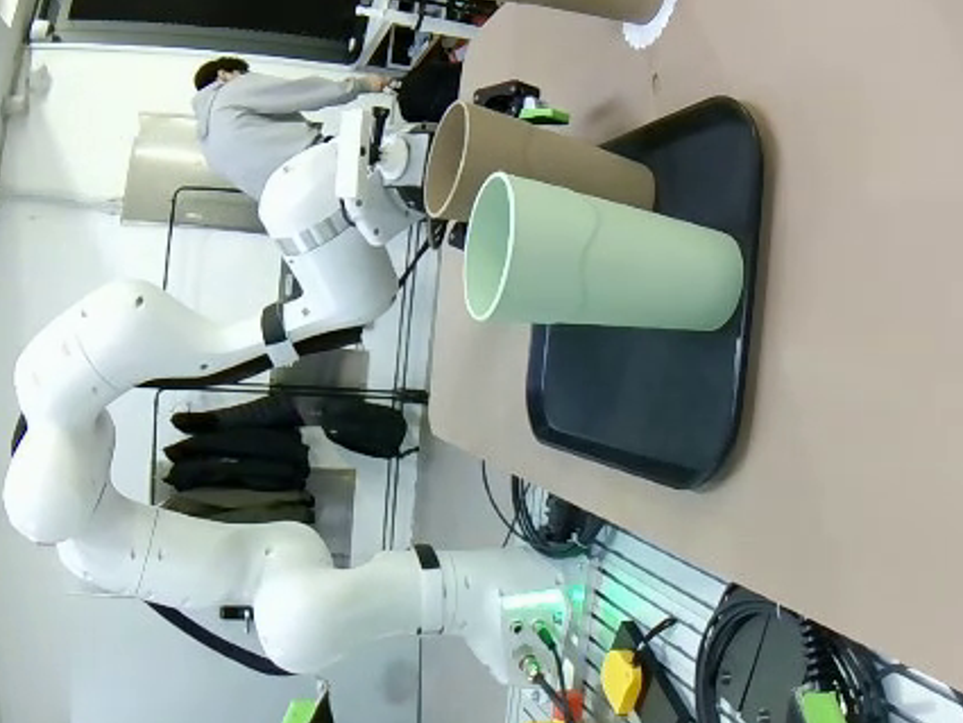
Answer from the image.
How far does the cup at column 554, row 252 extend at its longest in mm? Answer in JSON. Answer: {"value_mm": 172}
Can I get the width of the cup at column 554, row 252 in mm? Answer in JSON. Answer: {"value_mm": 71}
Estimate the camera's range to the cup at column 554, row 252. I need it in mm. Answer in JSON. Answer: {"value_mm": 433}
